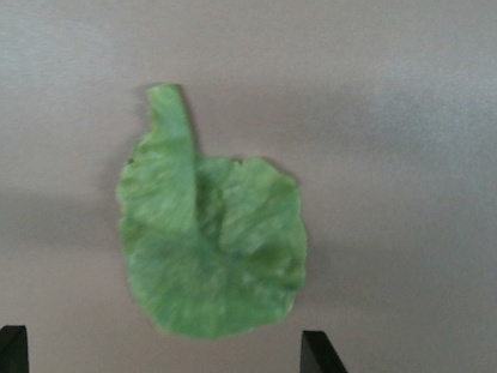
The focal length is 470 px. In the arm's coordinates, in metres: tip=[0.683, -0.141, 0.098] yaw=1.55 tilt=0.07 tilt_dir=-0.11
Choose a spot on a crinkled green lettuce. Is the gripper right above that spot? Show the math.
Crinkled green lettuce: at (210, 226)
Where the gripper would land: (177, 259)
Error right in the picture ≈ 0.020 m
Error up in the picture ≈ 0.018 m
Picture right, in the arm's axes = (cos(yaw), sin(yaw)) = (cos(1.55), sin(1.55)) = (0.021, 1.000)
Picture up, in the arm's axes = (-sin(yaw), cos(yaw)) = (-1.000, 0.021)
Move = error right × picture right + error up × picture up = 0.020 × (0.021, 1.000) + 0.018 × (-1.000, 0.021) = (-0.018, 0.020) m
Goal = tip + move = (0.683, -0.141) + (-0.018, 0.020) = (0.665, -0.121) m
Distance to move = √((-0.018)² + 0.020²) = 0.027 m
Lined up (within 0.02 m)? 0.027 ≥ 0.02, so no
